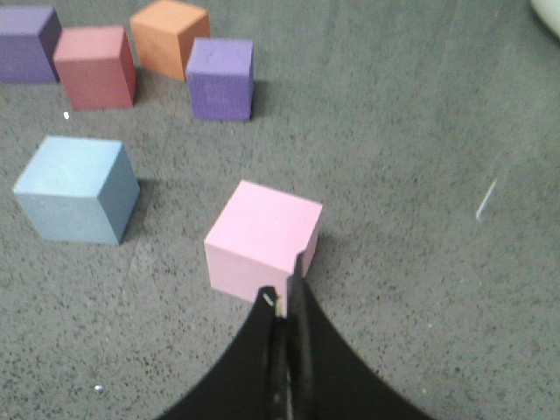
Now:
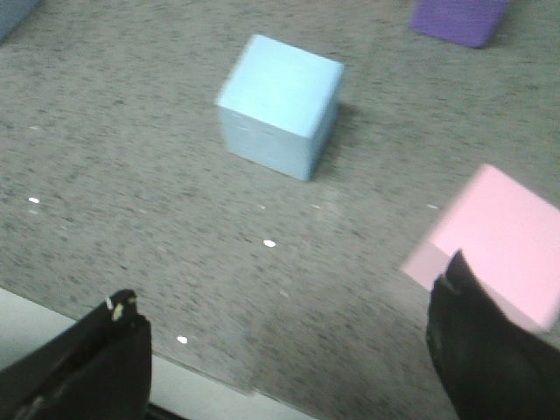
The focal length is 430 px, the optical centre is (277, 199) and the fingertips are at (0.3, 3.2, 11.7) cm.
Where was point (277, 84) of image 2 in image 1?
[68, 166]
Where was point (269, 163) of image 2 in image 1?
[80, 236]
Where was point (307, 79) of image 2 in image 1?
[94, 157]
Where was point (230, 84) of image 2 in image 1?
[26, 175]
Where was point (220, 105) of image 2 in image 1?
[18, 193]
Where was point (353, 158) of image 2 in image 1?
[160, 216]
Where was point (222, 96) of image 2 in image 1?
[20, 185]
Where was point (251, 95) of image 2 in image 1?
[45, 179]
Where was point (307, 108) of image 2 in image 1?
[95, 177]
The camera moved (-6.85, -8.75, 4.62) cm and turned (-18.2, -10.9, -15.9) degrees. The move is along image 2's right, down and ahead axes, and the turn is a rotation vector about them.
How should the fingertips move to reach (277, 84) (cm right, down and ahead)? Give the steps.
In image 1: (68, 166)
Lens distortion: small
Corrected for the turn = (68, 166) rotated by (18.2, 10.9, 15.9) degrees = (183, -19)
Shift in y = -19 - 84 = -103 px
Pixels from centre = -19 - 199 = -218 px
Depth = (focal length * move down - pixels from centre * move ahead) / shift = (430 * (-8.75) - (-218) * 4.62) / (-103) = (-3762.5 - (-1007.16)) / (-103) = -2755.34 / (-103) = 26.8 cm
Right of the camera = (x - centre x) * depth / focal length = (277 - 277) * 26.8 / 430 = 0.0 cm
Down from the camera = (y - centre y) * depth / focal length = (84 - 199) * 26.8 / 430 = -7.2 cm
From the fingertips = (right, down, depth) - fingertips = (0.0, -7.2, 26.8) - (0.3, 3.2, 11.7) = (-0.3, -10.4, 15.1) cm
Between the fingers? no
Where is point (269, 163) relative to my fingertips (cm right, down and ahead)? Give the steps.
In image 1: (80, 236)
Lens distortion: small
Corrected for the turn = (80, 236) rotated by (18.2, 10.9, 15.9) degrees = (182, 57)
Shift in y = 57 - 163 = -106 px
Pixels from centre = 57 - 199 = -142 px
Depth = (focal length * move down - pixels from centre * move ahead) / shift = (430 * (-8.75) - (-142) * 4.62) / (-106) = (-3762.5 - (-656.04)) / (-106) = -3106.46 / (-106) = 29.3 cm
Right of the camera = (x - centre x) * depth / focal length = (269 - 277) * 29.3 / 430 = -0.5 cm
Down from the camera = (y - centre y) * depth / focal length = (163 - 199) * 29.3 / 430 = -2.5 cm
From the fingertips = (right, down, depth) - fingertips = (-0.5, -2.5, 29.3) - (0.3, 3.2, 11.7) = (-0.8, -5.7, 17.6) cm
Between the fingers? no
